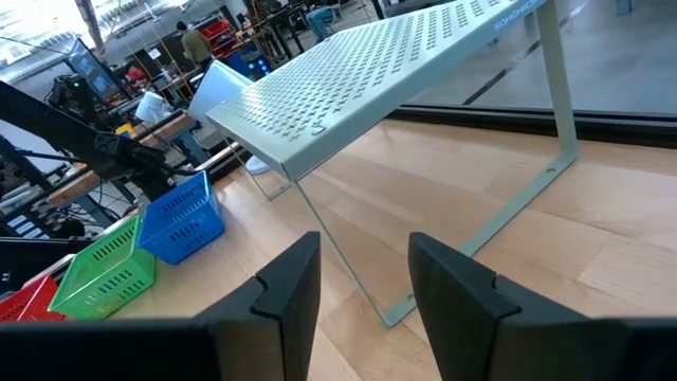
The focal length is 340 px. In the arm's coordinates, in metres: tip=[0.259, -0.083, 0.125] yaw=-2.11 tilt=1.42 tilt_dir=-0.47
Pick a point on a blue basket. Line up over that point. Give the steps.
Blue basket: pixel (182, 225)
Spot straight below the gripper: below the image
Offset right in the image ≈ -0.290 m
Offset up in the image ≈ 0.292 m
Image right, in the arm's axes = (cos(yaw), sin(yaw)) = (cos(-2.11), sin(-2.11)) = (-0.513, -0.858)
Image up, in the arm's axes = (-sin(yaw), cos(yaw)) = (0.858, -0.513)
Move = offset right · image right + offset up · image up = -0.290 · (-0.513, -0.858) + 0.292 · (0.858, -0.513) = (0.399, 0.099) m
Target = tip + move = (0.259, -0.083) + (0.399, 0.099) = (0.658, 0.016) m
Length of the move = √(0.399² + 0.099²) = 0.411 m
Lined up before moving (within 0.02 m)? 0.411 ≥ 0.02, so no
